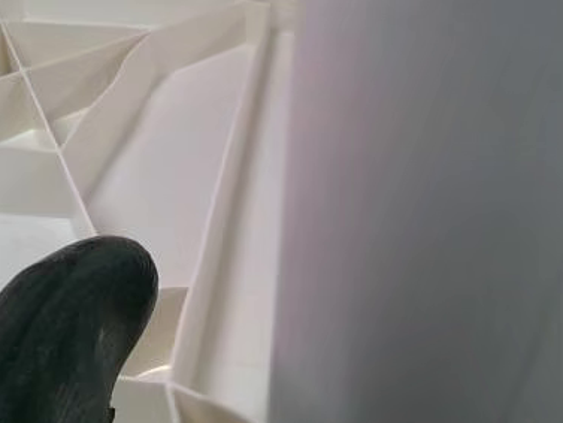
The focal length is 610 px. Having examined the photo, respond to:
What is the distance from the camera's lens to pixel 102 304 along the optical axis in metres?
0.076

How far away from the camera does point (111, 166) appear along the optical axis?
29.3cm

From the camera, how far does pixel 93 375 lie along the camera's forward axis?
0.072m

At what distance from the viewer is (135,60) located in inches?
15.02

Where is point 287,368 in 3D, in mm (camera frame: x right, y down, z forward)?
(1, 17, 67)

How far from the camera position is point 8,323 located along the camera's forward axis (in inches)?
2.60

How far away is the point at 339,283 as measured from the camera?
5.6cm

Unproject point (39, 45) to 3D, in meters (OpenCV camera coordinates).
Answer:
(-0.168, -0.115, 0.411)

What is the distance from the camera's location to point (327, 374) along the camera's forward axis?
0.198 feet

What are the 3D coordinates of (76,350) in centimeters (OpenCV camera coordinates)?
(-2.4, 1.6, 6.9)

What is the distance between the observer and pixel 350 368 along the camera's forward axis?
0.191 feet

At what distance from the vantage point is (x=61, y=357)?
0.217ft
